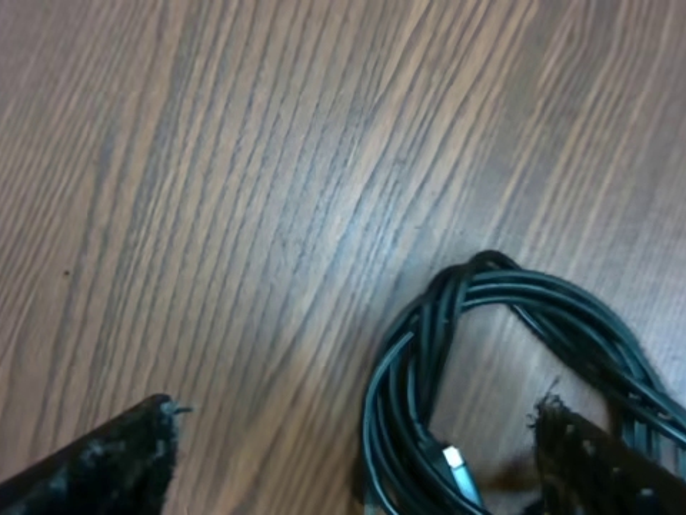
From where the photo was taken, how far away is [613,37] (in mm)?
206

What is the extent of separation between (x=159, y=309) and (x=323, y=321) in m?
0.078

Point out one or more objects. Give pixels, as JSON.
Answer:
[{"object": "cables", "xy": [396, 379]}]

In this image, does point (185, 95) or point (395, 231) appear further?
point (185, 95)

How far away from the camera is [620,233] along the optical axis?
0.197 meters

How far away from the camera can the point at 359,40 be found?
0.221m

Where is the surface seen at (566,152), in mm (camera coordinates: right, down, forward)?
(100, -47, 203)

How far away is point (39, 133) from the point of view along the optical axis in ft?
0.786

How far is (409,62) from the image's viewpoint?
0.712ft

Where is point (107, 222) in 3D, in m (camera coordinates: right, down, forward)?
(-0.114, -0.017, 0.229)

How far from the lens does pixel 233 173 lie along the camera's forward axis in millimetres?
223

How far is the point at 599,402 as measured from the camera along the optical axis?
19.1 centimetres

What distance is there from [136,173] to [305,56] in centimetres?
10.0

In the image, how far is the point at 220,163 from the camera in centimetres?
22.4

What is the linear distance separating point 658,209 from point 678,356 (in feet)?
0.208

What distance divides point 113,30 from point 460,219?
0.199 metres

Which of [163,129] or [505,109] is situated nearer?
[505,109]

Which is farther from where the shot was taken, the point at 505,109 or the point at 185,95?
the point at 185,95
